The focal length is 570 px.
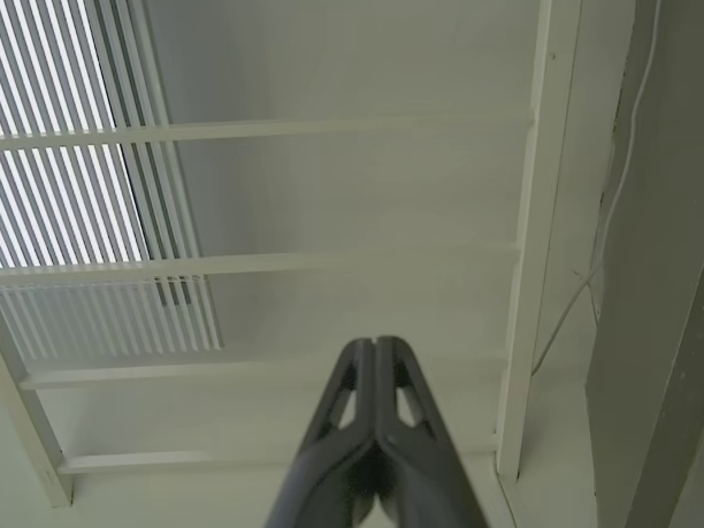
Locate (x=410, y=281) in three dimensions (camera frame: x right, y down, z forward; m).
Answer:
(0.113, 0.035, 1.087)

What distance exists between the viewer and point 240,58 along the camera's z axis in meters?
0.930

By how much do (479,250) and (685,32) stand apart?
371 mm

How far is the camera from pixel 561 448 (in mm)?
1032

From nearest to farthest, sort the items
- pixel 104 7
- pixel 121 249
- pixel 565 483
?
1. pixel 104 7
2. pixel 121 249
3. pixel 565 483

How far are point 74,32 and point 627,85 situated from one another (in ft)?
2.620

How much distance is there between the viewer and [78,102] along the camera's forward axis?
788 millimetres

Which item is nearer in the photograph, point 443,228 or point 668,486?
point 668,486

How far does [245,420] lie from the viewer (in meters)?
1.056

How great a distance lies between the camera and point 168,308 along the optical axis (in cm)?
99.5

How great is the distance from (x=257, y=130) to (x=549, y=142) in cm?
37.7

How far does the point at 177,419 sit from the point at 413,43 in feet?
2.585

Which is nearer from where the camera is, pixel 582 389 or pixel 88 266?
pixel 88 266

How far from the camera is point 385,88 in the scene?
952 millimetres

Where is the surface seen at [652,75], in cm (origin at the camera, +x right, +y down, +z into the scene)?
(41.9, -26.1, 79.4)

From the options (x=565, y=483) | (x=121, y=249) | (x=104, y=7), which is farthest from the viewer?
(x=565, y=483)

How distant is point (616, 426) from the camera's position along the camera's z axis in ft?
3.016

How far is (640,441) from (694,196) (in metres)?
0.382

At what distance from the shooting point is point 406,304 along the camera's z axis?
3.639 feet

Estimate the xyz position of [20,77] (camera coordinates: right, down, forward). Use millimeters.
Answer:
(-446, -251, 775)

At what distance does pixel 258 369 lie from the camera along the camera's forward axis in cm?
91.9

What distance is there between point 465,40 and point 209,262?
20.90 inches

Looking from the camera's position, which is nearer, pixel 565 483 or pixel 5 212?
pixel 5 212
